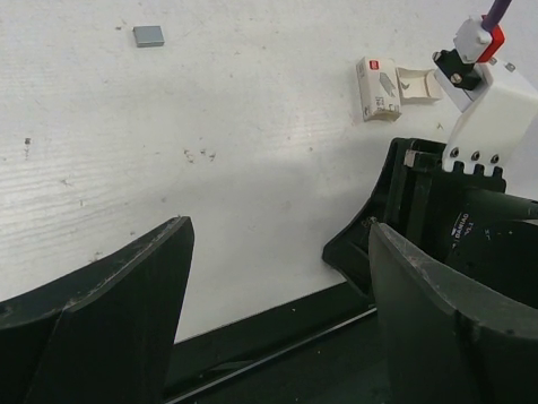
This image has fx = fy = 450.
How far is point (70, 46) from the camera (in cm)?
28.4
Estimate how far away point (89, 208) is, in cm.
27.2
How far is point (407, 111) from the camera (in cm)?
41.0
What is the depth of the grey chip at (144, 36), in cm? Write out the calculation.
Real size ≈ 1.9 cm
Edge pixels: (135, 36), (163, 36)
Size in pixels = 163 - 135 = 28 px
Distance from the camera = focal length * real size / size in pixels = 450 * 1.9 / 28 = 30.5 cm
